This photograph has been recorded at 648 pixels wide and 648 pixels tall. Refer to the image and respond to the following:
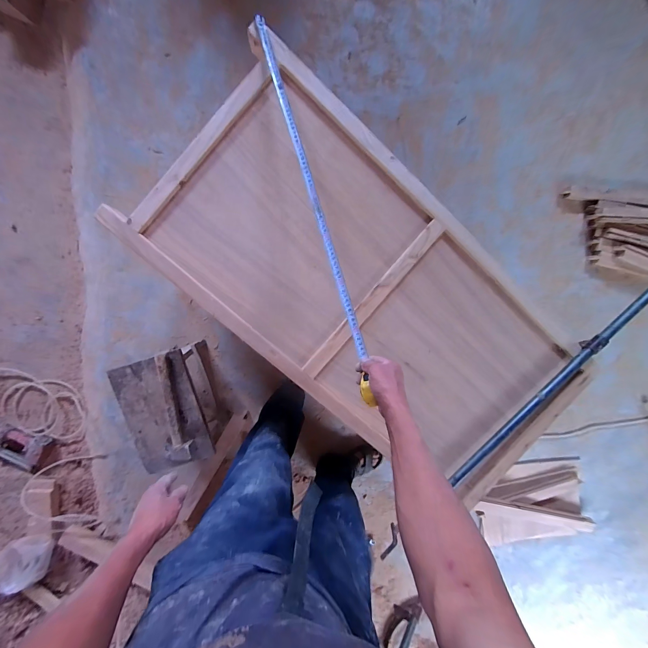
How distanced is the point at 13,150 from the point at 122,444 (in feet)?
4.048

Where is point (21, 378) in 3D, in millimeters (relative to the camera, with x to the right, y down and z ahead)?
(-1293, 232, 1212)

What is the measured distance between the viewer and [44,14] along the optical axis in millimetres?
1056

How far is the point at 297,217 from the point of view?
2.172 ft

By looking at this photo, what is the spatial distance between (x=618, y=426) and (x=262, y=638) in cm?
163.8

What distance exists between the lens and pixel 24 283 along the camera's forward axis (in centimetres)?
116.4

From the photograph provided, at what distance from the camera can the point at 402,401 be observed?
0.459m

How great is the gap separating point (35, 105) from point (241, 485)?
1.554 meters

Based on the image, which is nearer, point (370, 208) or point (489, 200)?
point (370, 208)

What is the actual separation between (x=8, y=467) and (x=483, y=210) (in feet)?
7.620

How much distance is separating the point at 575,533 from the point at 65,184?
106.89 inches

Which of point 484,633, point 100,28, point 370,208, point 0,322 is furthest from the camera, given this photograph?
point 0,322

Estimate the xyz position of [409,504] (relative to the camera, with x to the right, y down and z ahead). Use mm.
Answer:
(112, 237, 371)

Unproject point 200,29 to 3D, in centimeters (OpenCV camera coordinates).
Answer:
(-43.5, -104.1, 100.1)

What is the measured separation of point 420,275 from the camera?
0.699 m

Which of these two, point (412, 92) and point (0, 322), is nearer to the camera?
point (412, 92)

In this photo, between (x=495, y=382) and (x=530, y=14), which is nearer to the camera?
(x=495, y=382)

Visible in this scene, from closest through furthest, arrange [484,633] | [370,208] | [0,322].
[484,633] < [370,208] < [0,322]

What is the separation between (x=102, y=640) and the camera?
323mm

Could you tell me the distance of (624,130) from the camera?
1.070 m

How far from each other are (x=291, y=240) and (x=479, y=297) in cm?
49.7

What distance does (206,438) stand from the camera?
89.9 centimetres

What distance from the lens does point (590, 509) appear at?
49.52 inches
